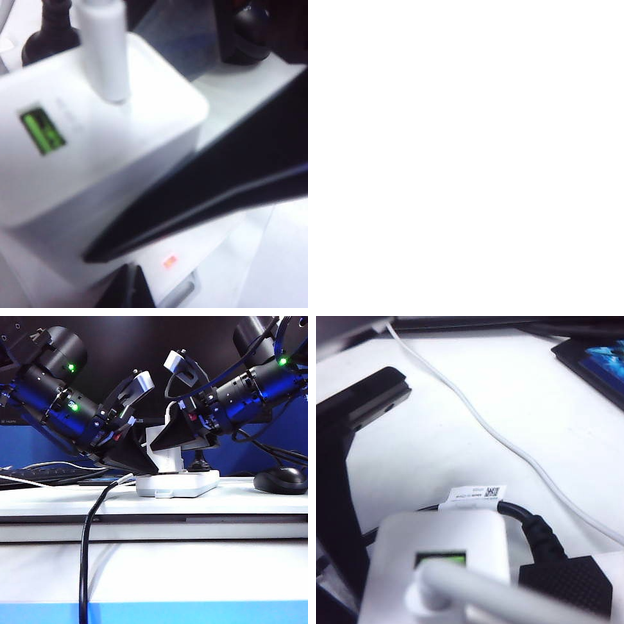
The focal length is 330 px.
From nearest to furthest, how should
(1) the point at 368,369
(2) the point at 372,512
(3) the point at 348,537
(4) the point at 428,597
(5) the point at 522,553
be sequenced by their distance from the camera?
1. (4) the point at 428,597
2. (3) the point at 348,537
3. (5) the point at 522,553
4. (2) the point at 372,512
5. (1) the point at 368,369

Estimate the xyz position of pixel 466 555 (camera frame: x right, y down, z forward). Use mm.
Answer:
(-1, 22, 84)

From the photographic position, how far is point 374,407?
15.9 cm

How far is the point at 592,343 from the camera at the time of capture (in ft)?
0.991

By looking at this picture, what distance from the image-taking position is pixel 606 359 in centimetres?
28.3

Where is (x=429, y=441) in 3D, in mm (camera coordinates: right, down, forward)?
(-31, -22, 257)

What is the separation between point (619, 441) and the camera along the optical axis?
23.8cm

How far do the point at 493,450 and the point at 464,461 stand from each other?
0.078ft

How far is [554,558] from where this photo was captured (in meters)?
0.141

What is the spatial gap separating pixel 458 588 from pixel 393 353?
314mm

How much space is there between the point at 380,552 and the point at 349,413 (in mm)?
85

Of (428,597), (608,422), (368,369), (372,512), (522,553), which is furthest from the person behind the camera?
(368,369)

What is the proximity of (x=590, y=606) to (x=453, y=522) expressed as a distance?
0.224 feet

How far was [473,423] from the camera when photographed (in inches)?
10.47

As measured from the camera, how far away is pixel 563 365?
0.993 ft

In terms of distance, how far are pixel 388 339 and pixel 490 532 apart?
1.091 ft

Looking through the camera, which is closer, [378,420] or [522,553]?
[522,553]

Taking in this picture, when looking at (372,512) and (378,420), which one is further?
(378,420)

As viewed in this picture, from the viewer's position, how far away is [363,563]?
128 mm

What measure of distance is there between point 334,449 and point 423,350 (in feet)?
0.789

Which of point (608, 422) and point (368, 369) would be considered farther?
point (368, 369)

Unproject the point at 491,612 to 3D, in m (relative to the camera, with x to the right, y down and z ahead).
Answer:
(0.005, 0.031, 0.073)

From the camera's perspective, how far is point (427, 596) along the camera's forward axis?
76 millimetres
